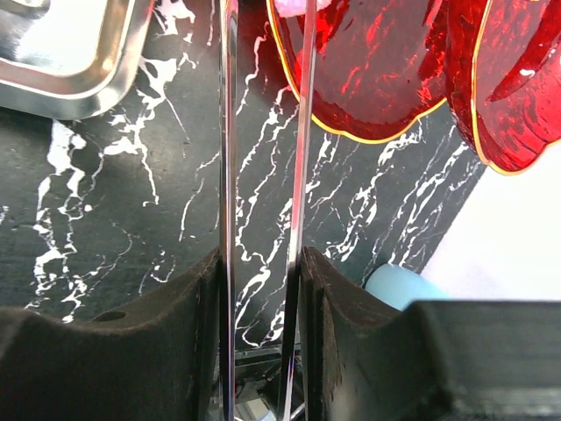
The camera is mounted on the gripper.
From the camera's viewpoint, the closer of the point at 465,220 and the point at 159,398 is the point at 159,398.
Between the point at 322,400 and the point at 425,96, the one that comes first in depth is the point at 322,400.
The photo places the point at 174,180 at a depth of 10 inches.
Measured from the camera, the point at 439,198 is 19 inches away.
The z-distance from the camera to the point at 519,249 is 20 inches.
The distance of the point at 519,249 from the point at 465,220 is about 3 inches.
Straight-line distance, the point at 425,96 to the point at 322,400: 12 inches.
The estimated distance from the point at 439,198 to the point at 174,180 is 15 inches.
